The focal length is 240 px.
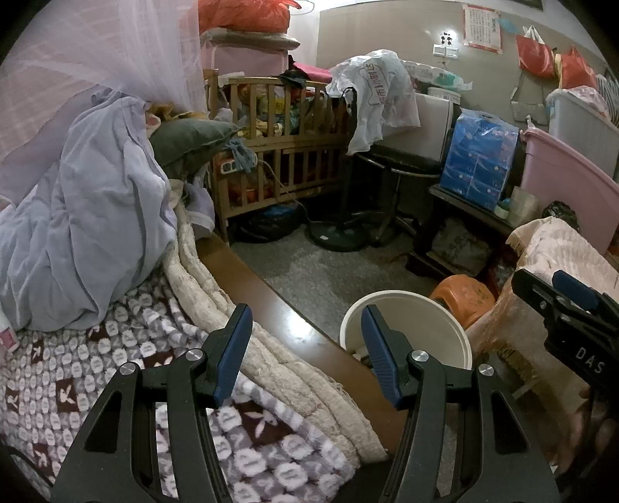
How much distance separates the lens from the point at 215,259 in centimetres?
40.3

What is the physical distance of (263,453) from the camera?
0.513 feet

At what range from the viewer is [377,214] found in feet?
4.569

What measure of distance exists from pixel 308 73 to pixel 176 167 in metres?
1.173

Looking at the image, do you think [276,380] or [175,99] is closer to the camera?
[276,380]

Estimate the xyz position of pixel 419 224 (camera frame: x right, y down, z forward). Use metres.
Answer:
(0.704, -0.179, 1.358)

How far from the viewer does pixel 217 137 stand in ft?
1.289

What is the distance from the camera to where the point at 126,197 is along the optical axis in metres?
0.254

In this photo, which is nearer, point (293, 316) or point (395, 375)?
point (395, 375)

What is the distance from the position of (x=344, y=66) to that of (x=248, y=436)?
118.5 cm

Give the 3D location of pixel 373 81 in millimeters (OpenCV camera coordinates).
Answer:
(279, -703, 767)

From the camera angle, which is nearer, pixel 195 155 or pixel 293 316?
pixel 293 316

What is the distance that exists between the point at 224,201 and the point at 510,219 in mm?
1206

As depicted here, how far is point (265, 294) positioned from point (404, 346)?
0.283 m

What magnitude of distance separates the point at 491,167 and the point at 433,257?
1.634 feet

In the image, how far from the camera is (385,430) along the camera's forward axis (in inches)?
7.35

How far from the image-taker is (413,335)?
0.502 metres

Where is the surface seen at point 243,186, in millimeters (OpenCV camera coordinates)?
(-281, -300, 1021)

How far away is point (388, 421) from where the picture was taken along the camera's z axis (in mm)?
196

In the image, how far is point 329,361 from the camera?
26.0cm

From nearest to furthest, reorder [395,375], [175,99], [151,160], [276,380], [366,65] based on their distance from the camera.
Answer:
1. [395,375]
2. [276,380]
3. [151,160]
4. [175,99]
5. [366,65]

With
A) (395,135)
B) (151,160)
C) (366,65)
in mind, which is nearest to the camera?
(151,160)

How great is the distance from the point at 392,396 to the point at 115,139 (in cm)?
43.4
